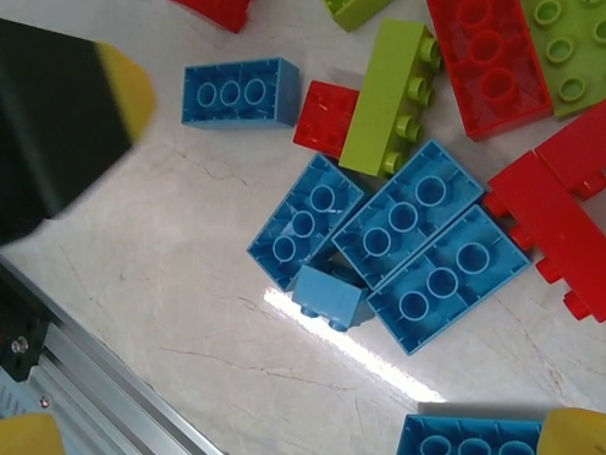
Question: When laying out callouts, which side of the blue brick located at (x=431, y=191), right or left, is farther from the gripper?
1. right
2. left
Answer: 1.

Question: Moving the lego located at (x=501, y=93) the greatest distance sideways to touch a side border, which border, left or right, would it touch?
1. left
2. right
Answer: 1.

